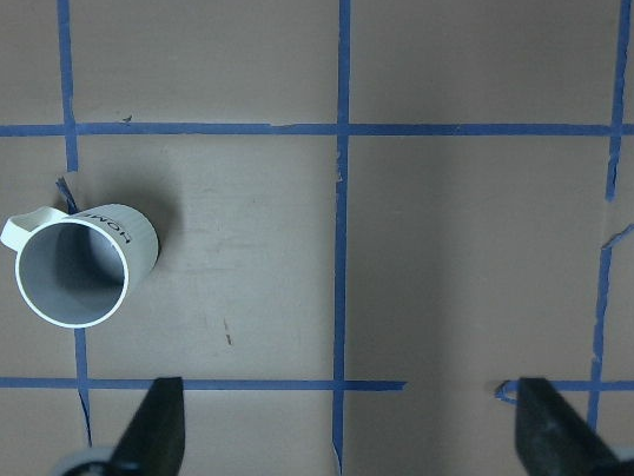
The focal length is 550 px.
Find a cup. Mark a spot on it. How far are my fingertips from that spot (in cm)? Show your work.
Where the fingertips would meet: pixel (346, 391), depth ≈ 16.0 cm
Cup: pixel (79, 263), depth ≈ 48.5 cm
Ahead = object depth − fingertip depth = 48.5 − 16.0 = 32.5 cm
Right of the fingertips ≈ -21.1 cm
Down from the fingertips ≈ 0.3 cm
Straight-line distance = √(ahead² + right² + down²) = √(32.5² + (-21.1)² + 0.3²) = 38.7 cm
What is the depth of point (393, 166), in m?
0.485
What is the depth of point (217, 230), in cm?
49.4
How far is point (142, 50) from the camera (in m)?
0.472
